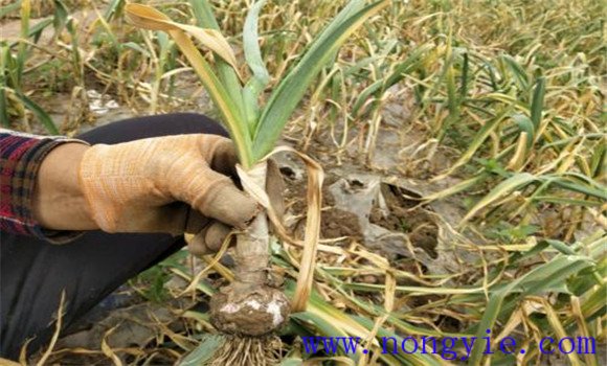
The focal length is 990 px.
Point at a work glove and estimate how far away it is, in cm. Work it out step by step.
Pixel: (166, 188)
Endpoints: (79, 178), (279, 192)
Size in the image = sqrt((279 - 79)^2 + (192 - 178)^2) = 200 px
True size ≈ 16.5 cm
Distance = focal length * true size / size in the image = 990 * 16.5 / 200 = 81.7 cm
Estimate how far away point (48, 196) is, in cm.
81.9
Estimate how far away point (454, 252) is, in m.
1.085
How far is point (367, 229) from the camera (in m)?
1.147
